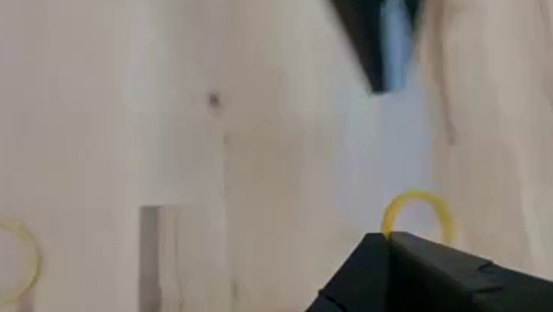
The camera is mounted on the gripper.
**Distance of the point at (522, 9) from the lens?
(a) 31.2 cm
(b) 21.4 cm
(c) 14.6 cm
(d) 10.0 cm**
(a)

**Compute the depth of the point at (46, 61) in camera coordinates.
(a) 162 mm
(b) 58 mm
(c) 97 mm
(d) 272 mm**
(d)

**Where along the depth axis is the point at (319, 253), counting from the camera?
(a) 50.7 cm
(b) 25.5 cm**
(b)

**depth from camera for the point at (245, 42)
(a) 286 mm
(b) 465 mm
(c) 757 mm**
(a)

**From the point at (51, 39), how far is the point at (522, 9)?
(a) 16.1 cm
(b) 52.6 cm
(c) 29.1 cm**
(c)

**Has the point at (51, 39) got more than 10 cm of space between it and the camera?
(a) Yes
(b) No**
(a)

